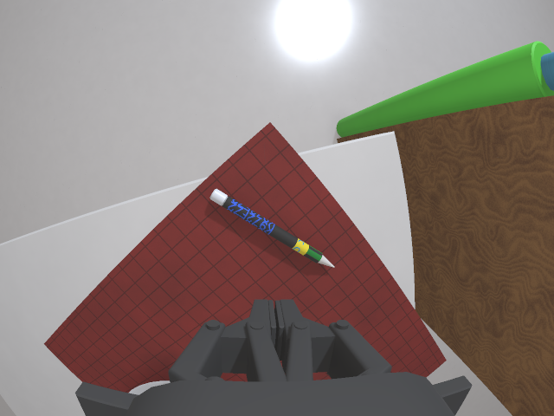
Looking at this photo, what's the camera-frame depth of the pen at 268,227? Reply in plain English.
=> It's roughly 0.230m from the lens.
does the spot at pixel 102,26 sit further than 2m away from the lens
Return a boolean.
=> false
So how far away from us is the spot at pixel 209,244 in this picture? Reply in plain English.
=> Its depth is about 0.238m.
